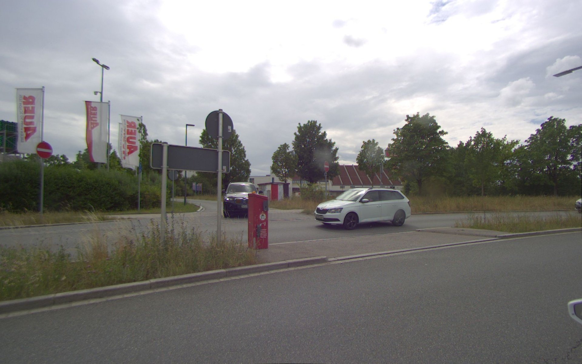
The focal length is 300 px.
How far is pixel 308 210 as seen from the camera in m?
16.5

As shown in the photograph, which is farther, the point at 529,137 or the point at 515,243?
the point at 529,137

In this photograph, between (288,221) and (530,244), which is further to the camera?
(288,221)

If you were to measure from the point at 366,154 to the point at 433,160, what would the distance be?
9123mm

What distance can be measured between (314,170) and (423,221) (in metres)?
32.3

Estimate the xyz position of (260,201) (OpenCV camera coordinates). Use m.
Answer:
(-0.70, 0.36, 6.46)

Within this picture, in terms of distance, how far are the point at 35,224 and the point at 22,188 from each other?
289 inches

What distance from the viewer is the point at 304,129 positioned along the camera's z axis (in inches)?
1768

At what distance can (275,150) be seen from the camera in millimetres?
40446

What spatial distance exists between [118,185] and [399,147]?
33715mm

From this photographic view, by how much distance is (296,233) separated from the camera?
9454 mm

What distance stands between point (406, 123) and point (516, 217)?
106ft

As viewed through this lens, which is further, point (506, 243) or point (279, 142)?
point (279, 142)

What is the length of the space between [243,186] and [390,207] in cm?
775

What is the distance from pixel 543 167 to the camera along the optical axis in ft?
125

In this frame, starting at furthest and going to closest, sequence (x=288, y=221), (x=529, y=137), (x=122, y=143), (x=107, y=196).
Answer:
1. (x=529, y=137)
2. (x=122, y=143)
3. (x=107, y=196)
4. (x=288, y=221)

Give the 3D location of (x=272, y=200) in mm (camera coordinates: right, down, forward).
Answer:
(-1678, 1237, 23970)

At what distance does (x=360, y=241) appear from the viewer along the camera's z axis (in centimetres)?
764

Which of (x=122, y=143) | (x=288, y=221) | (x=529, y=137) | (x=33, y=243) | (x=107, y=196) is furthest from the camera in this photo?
(x=529, y=137)

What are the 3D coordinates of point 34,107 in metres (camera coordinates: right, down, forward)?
(-16.12, -4.60, 18.62)

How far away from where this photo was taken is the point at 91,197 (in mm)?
16516

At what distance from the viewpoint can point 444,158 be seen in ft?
124

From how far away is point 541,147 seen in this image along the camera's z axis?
35.2 meters
